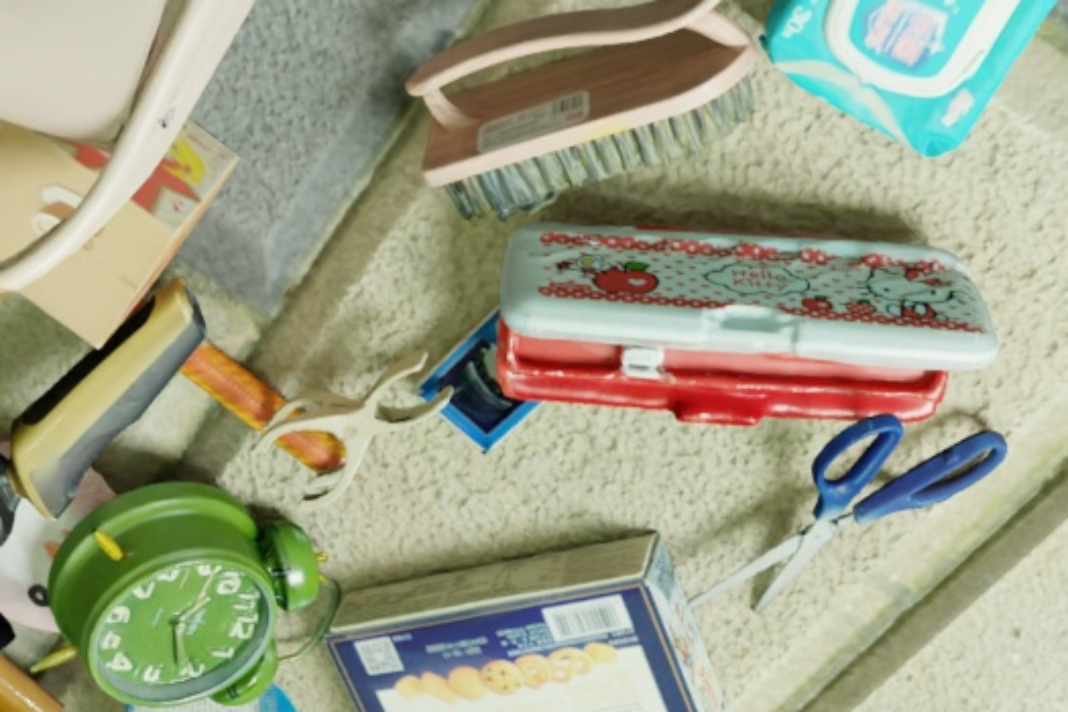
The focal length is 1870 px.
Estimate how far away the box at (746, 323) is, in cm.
80.0
